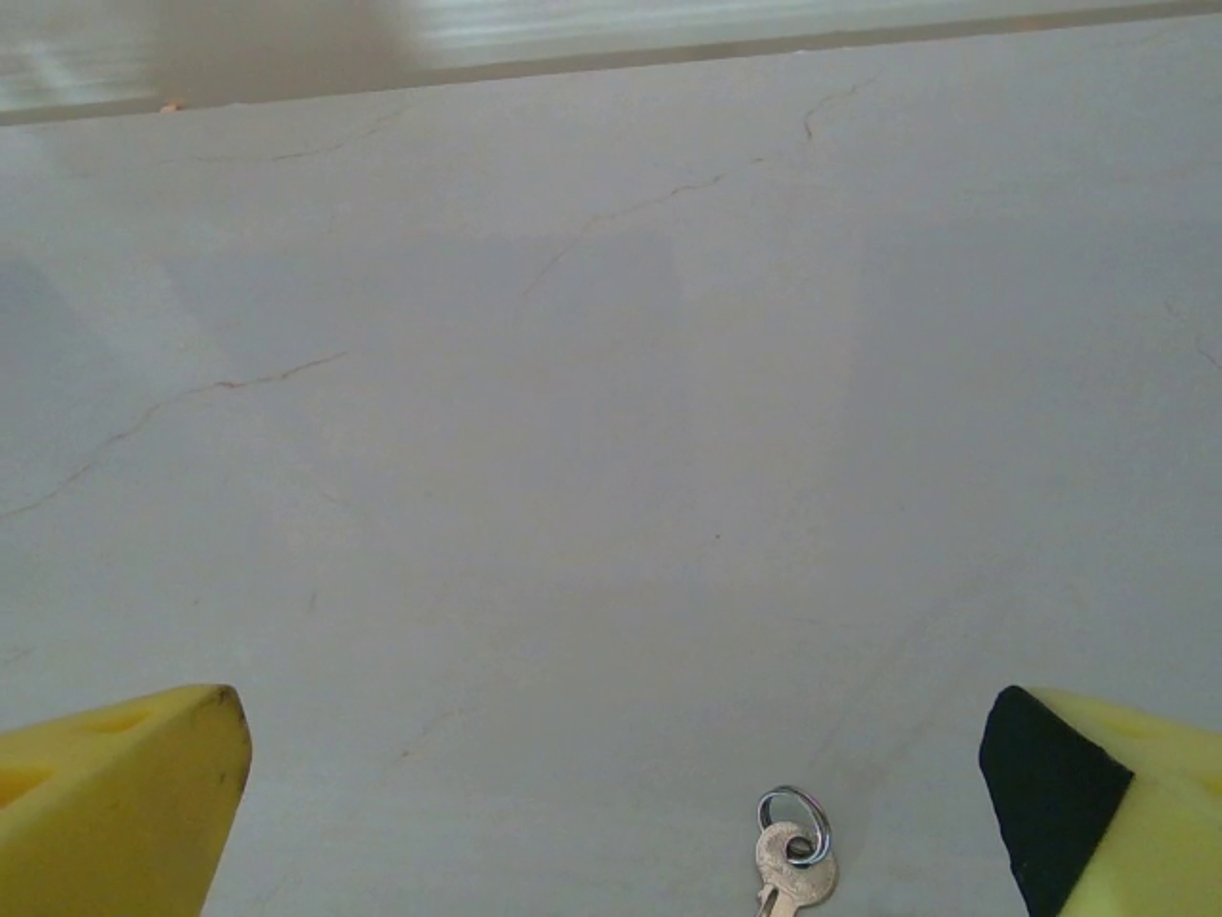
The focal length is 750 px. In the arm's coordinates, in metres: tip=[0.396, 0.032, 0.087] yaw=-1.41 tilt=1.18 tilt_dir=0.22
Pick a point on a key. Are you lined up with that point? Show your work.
Key: pixel (791, 889)
Where the gripper would land if lowered straight down: (670, 866)
Offset right in the picture ~ 0.024 m
Offset up in the picture ~ -0.005 m
Picture right, in the arm's axes = (cos(yaw), sin(yaw)) = (cos(-1.41), sin(-1.41)) = (0.160, -0.987)
Picture up, in the arm's axes = (-sin(yaw), cos(yaw)) = (0.987, 0.160)
Move = offset right * picture right + offset up * picture up = 0.024 * (0.160, -0.987) + (-0.005) * (0.987, 0.160) = (-0.001, -0.024) m
Target = tip + move = (0.396, 0.032) + (-0.001, -0.024) = (0.395, 0.008) m
Length of the move = sqrt((-0.001)**2 + (-0.024)**2) = 0.024 m
Lined up (within 0.02 m)? 0.024 >= 0.02, so no
